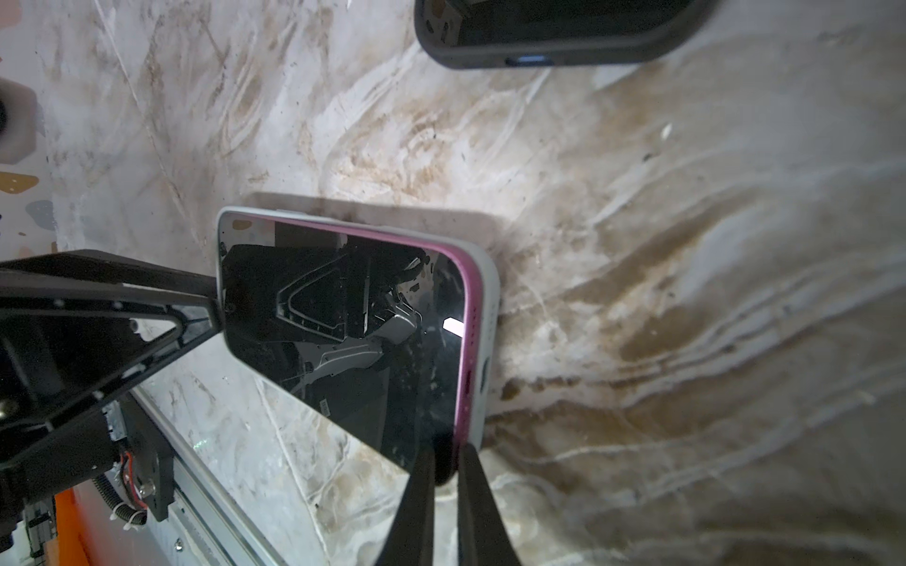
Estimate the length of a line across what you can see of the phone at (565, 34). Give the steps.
Physical size: about 6.8 cm
Edges: (416, 34), (692, 34)
Apparent size = 692 - 416 = 276 px
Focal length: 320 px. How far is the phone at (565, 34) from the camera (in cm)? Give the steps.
Distance from the camera = focal length * physical size / apparent size = 320 * 6.8 / 276 = 7.9 cm
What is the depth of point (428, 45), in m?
0.091
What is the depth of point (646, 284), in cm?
7.7
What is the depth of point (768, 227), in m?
0.065
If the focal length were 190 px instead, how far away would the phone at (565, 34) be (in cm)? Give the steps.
Distance from the camera = focal length * physical size / apparent size = 190 * 6.8 / 276 = 4.7 cm
